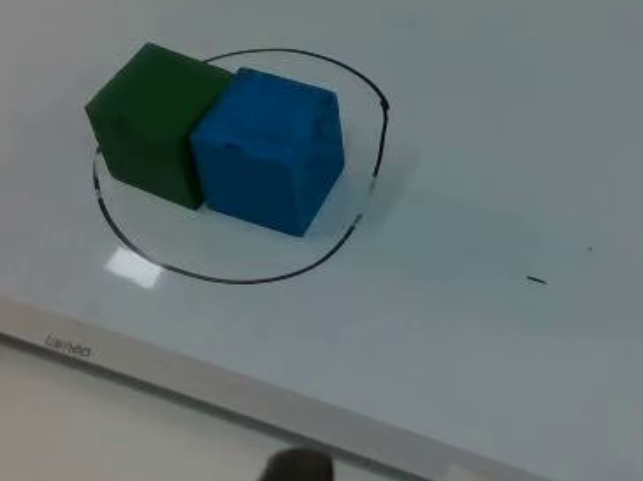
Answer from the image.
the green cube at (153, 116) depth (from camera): 0.472 m
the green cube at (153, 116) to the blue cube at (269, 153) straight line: 0.058 m
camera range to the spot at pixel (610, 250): 0.464 m
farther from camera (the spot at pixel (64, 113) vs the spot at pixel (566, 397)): the spot at pixel (64, 113)
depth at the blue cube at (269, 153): 0.451 m
